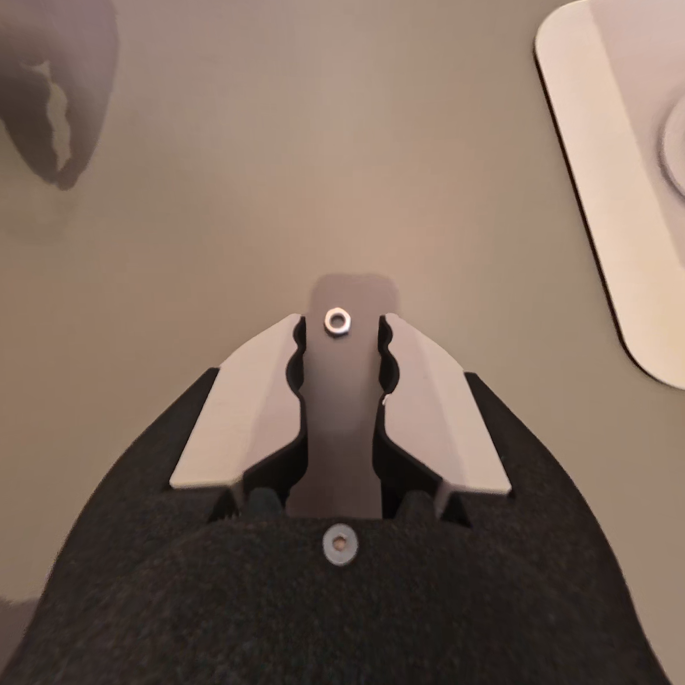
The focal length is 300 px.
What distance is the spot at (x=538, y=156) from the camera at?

approximately 166 mm

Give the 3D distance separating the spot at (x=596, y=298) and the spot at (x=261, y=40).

approximately 256 mm

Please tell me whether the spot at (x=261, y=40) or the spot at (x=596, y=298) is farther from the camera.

the spot at (x=261, y=40)

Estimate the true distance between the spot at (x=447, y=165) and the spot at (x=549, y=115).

approximately 65 mm

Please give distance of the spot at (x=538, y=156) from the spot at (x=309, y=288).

approximately 149 mm

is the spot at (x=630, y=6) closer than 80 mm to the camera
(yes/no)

no

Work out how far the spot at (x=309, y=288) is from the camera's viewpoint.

approximately 167 mm

